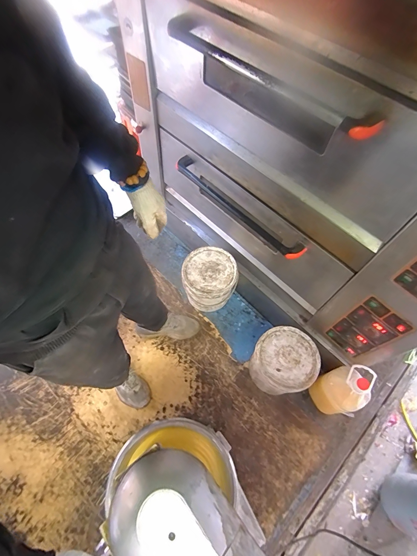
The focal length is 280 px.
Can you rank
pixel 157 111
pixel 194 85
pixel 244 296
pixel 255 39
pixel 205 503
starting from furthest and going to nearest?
pixel 244 296
pixel 157 111
pixel 194 85
pixel 255 39
pixel 205 503

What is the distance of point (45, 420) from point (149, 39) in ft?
4.55

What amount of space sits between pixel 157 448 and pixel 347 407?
0.74 metres

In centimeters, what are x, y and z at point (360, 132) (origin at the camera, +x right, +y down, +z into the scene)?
(29.7, -28.6, 55.2)

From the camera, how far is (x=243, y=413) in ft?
3.79

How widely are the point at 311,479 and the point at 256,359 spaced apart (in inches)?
19.85

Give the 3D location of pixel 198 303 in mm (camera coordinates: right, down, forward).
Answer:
(-47, 113, 1266)

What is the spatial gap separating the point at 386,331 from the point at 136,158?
847 mm

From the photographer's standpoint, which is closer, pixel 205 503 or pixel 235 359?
pixel 205 503

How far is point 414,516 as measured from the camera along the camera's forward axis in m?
1.37

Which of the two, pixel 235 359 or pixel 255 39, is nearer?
pixel 255 39

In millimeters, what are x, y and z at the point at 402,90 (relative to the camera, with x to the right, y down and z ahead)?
(349, -338, 507)

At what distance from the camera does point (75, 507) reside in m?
0.99

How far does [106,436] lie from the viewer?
1.09 meters

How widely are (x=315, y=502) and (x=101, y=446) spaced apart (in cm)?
84.9

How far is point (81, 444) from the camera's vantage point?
1.07 metres

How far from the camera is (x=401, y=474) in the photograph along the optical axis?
1587 millimetres

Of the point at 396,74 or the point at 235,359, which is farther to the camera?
the point at 235,359

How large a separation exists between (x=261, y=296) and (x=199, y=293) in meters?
0.34

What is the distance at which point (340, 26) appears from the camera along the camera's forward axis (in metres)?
0.49

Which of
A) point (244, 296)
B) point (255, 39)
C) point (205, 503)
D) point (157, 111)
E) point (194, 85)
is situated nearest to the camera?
point (205, 503)

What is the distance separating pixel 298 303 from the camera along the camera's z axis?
1150 millimetres

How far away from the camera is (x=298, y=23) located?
542 millimetres
